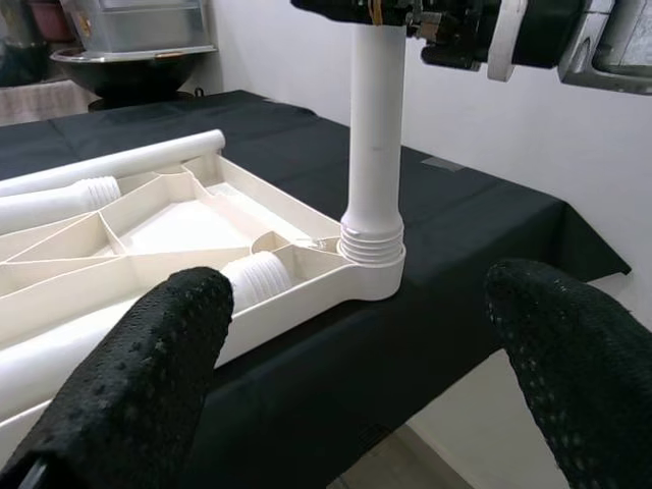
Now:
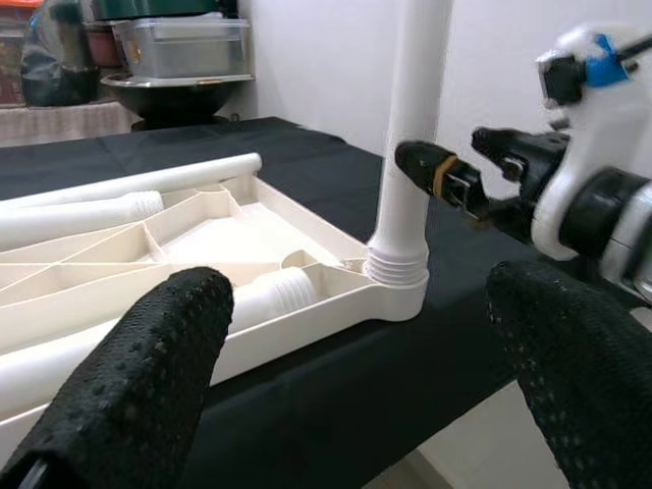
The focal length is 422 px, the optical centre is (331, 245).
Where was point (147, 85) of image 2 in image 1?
[101, 60]
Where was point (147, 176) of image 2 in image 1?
[100, 161]
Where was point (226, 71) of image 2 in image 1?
[186, 43]
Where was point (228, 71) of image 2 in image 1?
[188, 43]
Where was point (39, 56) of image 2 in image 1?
out of view
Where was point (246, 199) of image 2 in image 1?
[211, 179]
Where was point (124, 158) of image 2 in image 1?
[80, 141]
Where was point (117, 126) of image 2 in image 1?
[74, 107]
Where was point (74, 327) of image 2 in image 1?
[26, 331]
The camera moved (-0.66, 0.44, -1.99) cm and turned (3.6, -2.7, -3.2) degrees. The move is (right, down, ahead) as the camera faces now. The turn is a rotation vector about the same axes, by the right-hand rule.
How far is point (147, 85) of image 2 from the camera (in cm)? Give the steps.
In image 1: (101, 60)
Lens distortion: small
With the camera's turn undone = (101, 60) rotated by (-3.6, 2.7, 3.2) degrees = (141, 83)
Disparity in x = 141 - 147 = -6 px, too small to triangulate
Estimated depth ≈ 97.8 cm
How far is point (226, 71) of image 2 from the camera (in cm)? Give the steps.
In image 1: (186, 43)
Lens distortion: small
With the camera's turn undone = (186, 43) rotated by (-3.6, 2.7, 3.2) degrees = (222, 70)
Disparity in x = 222 - 226 = -4 px, too small to triangulate
Estimated depth ≈ 107.5 cm
